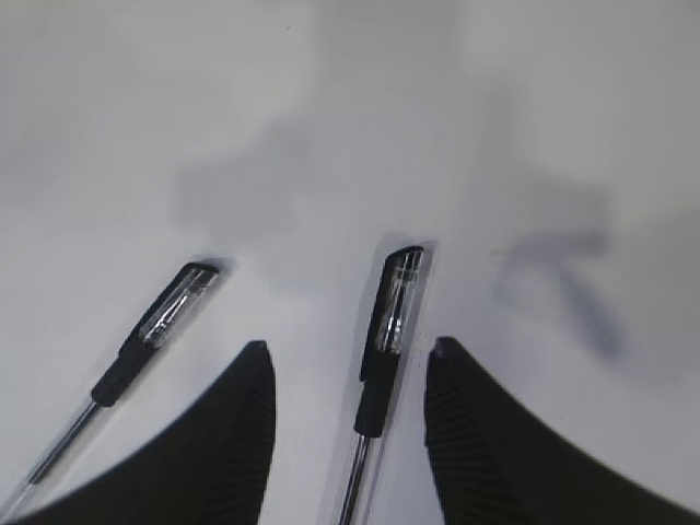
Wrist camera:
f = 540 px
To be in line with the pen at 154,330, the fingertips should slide 71 mm to the left.
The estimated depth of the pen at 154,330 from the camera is 204 mm.
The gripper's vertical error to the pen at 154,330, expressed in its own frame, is 42 mm down.
